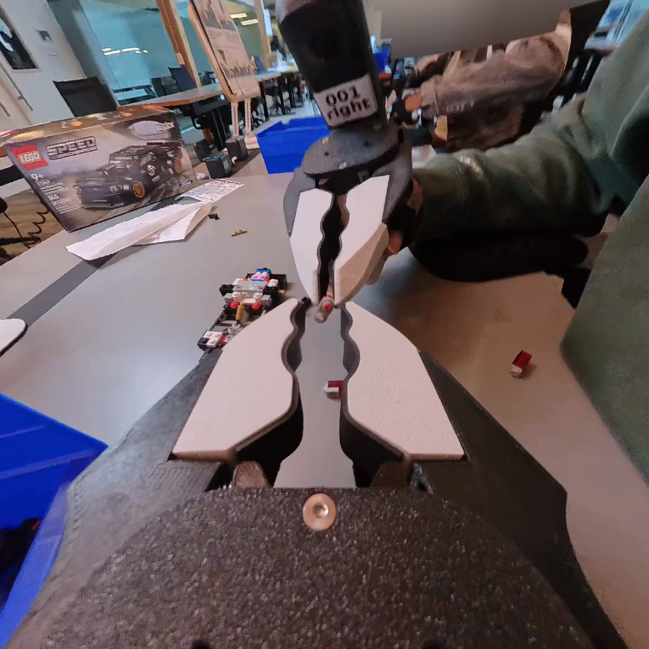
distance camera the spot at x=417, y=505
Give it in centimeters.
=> Approximately 5.0 centimeters.
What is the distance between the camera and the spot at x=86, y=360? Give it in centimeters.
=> About 26.0 centimeters.
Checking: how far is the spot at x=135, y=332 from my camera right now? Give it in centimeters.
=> That's 28.2 centimeters.
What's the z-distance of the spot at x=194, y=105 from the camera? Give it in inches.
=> Somewhere near 104.7 inches.
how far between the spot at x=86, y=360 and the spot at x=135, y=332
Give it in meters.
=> My estimate is 0.047 meters.
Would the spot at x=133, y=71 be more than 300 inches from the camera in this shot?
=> no
